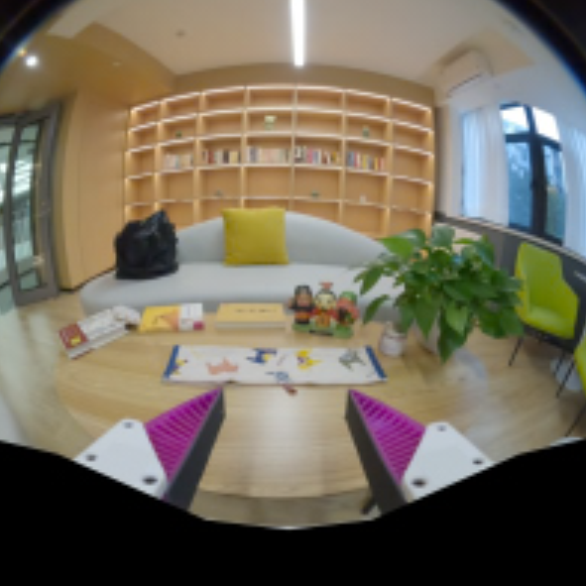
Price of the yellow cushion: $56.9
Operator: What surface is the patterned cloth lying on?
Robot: It is lying on a light wooden table.
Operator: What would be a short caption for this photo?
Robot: Lounge with a sofa and bookshelves
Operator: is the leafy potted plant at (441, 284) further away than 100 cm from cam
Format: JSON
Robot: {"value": false}
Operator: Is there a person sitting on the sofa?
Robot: No, nobody is there.
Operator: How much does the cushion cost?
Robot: $56.9
